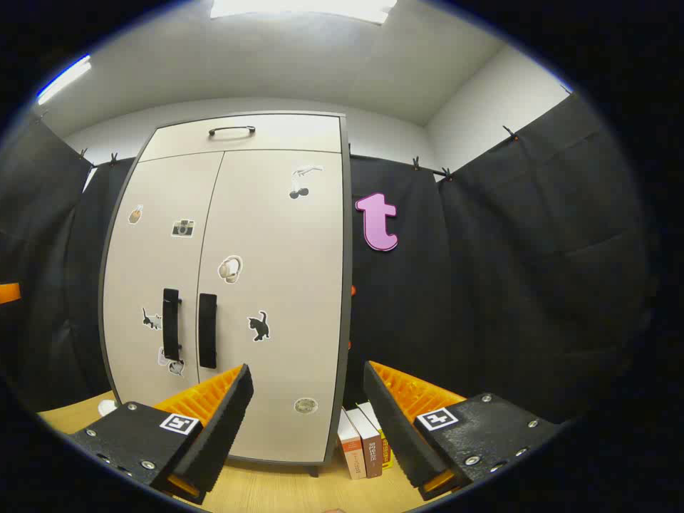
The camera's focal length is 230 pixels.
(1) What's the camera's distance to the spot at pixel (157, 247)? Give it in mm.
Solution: About 341 mm.
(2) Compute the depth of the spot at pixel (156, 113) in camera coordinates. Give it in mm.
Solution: It's roughly 1343 mm from the lens.
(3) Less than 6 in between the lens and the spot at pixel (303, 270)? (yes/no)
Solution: No
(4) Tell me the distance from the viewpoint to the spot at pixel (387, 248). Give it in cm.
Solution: 110.6 cm from the camera.
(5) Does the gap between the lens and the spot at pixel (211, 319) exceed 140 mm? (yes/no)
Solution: Yes
